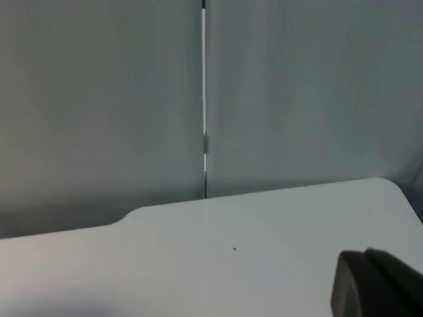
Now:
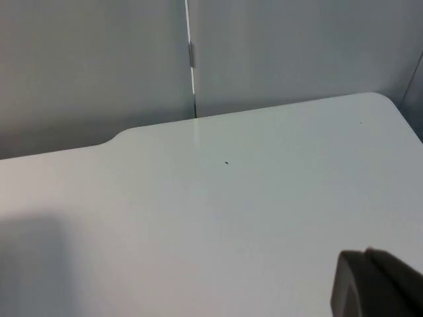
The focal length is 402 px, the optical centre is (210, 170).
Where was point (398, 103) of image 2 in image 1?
[405, 187]
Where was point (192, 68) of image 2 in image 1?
[205, 154]
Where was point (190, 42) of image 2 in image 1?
[205, 133]
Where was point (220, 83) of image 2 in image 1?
[231, 167]
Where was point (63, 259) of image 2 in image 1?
out of view
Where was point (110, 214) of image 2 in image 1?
[118, 303]
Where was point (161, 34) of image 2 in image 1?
[177, 126]
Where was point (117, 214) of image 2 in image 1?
[125, 304]
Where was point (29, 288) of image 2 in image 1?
out of view
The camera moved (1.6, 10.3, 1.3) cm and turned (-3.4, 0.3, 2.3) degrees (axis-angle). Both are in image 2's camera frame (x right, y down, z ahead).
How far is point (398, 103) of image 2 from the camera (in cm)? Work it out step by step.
Same point in image 1: (405, 187)
Lens distortion: small
Without the rotation = (405, 187) rotated by (3.4, -0.3, -2.3) degrees = (402, 155)
Disparity in y = 155 − 103 = 52 px
Pixels from centre = 155 − 170 = -15 px
Depth = (focal length × move down − pixels from centre × move ahead) ÷ disparity = (402 × 10.3 − (-15) × 1.3) ÷ 52 = (4140.6 − (-19.5)) ÷ 52 = 4160.1 ÷ 52 = 80.0 cm
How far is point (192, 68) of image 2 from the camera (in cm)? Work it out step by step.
Same point in image 1: (205, 154)
Lens distortion: small
Without the rotation = (205, 154) rotated by (3.4, -0.3, -2.3) degrees = (202, 130)
Disparity in y = 130 − 68 = 62 px
Pixels from centre = 130 − 170 = -40 px
Depth = (focal length × move down − pixels from centre × move ahead) ÷ disparity = (402 × 10.3 − (-40) × 1.3) ÷ 62 = (4140.6 − (-52)) ÷ 62 = 4192.6 ÷ 62 = 67.6 cm
